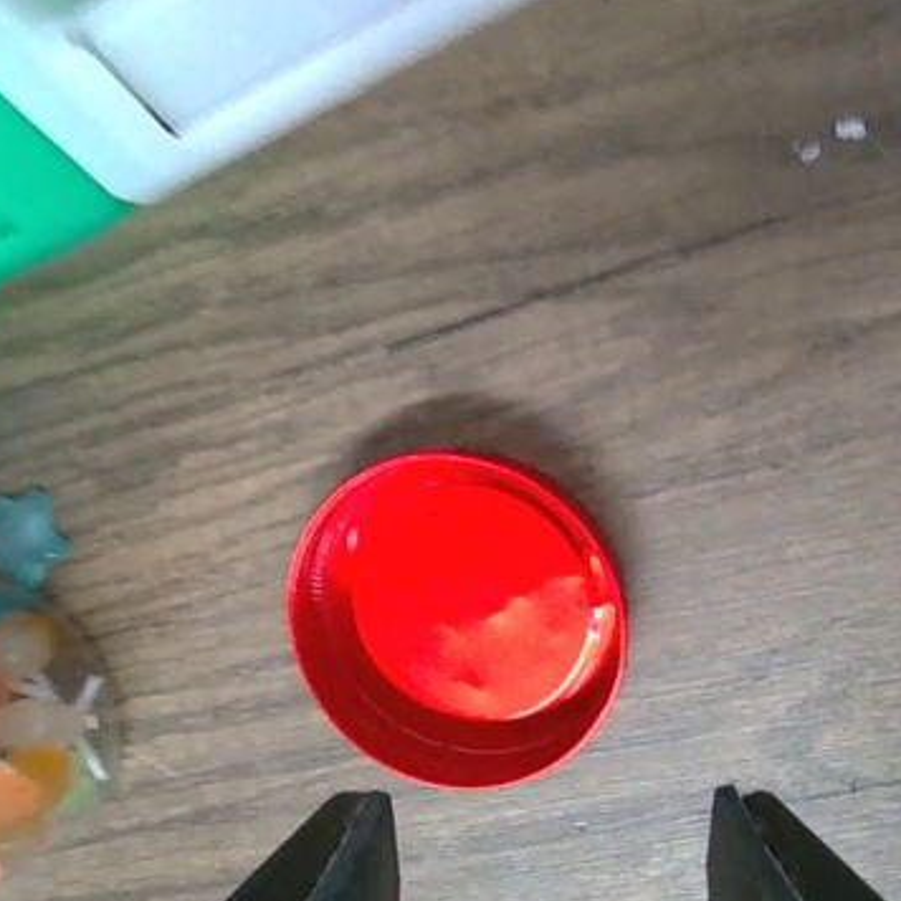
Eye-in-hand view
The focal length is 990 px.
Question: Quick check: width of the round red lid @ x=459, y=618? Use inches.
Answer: Probably around 2.6 inches.

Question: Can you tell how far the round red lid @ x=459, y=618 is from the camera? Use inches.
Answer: Around 7.6 inches.

